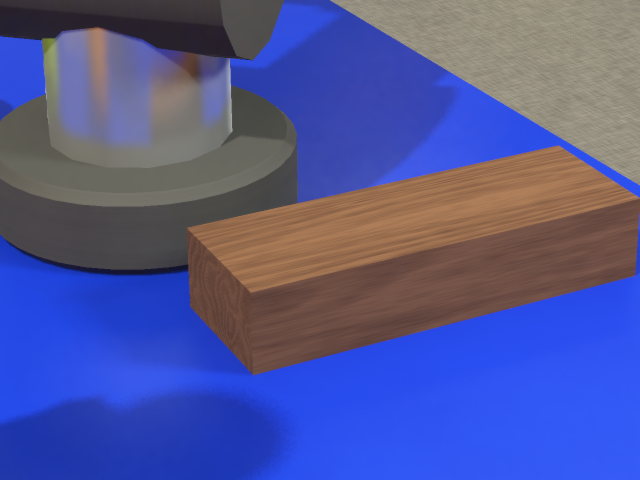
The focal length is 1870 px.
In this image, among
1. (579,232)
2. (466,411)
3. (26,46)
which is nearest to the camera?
(466,411)

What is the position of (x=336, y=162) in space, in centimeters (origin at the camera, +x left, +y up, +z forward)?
(-0.7, 3.4, 82.2)

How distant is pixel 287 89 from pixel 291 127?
0.13 meters

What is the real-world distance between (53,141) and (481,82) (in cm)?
226.4

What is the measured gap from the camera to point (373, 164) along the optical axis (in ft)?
2.69

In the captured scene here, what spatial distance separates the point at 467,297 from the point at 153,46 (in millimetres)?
154

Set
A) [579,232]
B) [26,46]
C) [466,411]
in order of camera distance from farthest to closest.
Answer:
[26,46] > [579,232] > [466,411]

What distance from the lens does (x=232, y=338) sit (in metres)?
0.67

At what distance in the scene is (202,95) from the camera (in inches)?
28.92

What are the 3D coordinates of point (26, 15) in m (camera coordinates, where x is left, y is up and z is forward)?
(0.112, 0.086, 0.712)

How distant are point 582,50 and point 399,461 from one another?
2.55 metres

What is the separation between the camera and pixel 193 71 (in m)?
0.73

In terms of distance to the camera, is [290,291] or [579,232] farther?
[579,232]

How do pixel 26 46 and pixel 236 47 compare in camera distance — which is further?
pixel 26 46

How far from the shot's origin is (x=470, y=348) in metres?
0.68

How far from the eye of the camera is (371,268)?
0.66 m

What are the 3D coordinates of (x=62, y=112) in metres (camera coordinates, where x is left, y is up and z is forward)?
(0.102, 0.050, 0.737)

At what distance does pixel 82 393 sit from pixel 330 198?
127 millimetres

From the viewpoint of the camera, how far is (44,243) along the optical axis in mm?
730

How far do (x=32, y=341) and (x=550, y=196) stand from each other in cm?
20.2

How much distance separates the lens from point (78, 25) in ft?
2.33

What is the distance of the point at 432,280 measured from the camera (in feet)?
2.23
